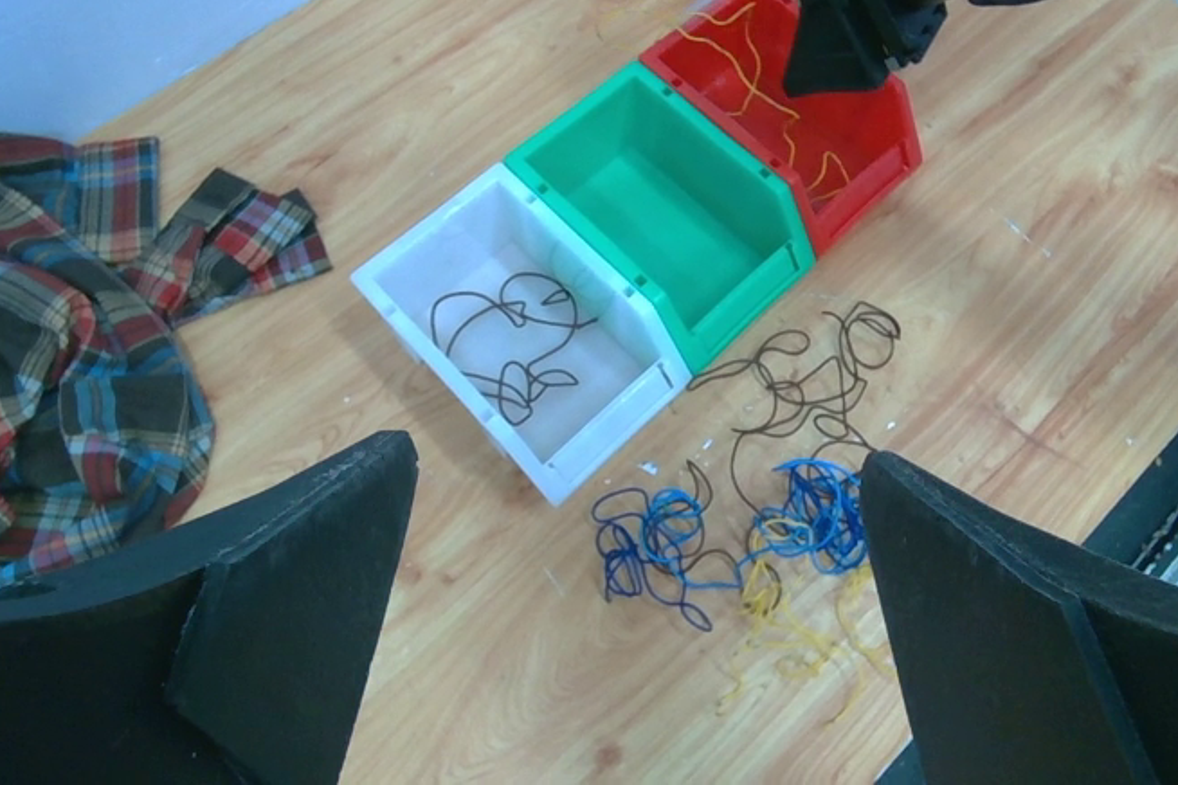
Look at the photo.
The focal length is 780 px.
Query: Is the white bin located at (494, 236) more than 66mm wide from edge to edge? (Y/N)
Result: Y
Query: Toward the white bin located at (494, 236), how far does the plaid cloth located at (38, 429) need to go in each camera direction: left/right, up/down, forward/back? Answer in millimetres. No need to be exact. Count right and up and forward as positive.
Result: [273, 128, 58]
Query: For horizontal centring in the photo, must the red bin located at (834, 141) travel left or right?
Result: left
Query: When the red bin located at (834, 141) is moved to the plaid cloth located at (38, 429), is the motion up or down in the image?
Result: down
